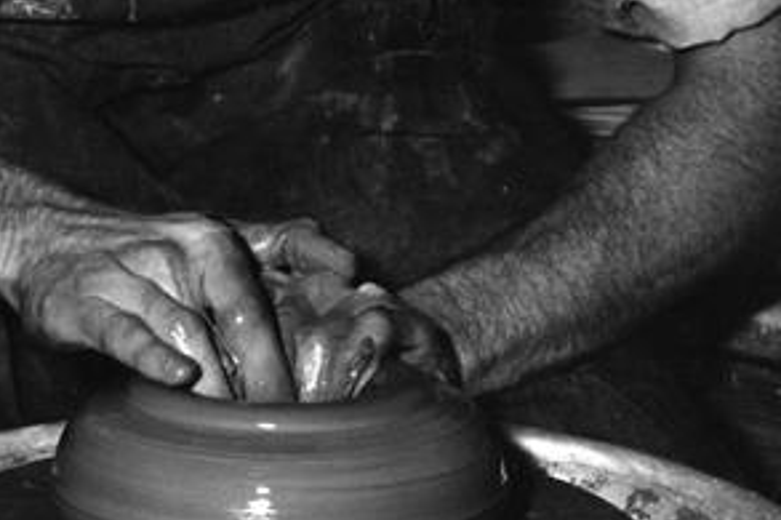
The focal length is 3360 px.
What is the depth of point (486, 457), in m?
1.539
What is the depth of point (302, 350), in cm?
158.9
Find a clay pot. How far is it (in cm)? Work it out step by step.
Position in the image: (278, 492)
Edges: (59, 492), (502, 486)
Size in pixels = sqrt((502 - 59)^2 + (492 - 486)^2) = 443 px
Actual size: about 19.7 cm
Depth = focal length * actual size / size in pixels = 3360 * 19.7 / 443 = 149.4 cm
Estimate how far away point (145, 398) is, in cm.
153.2
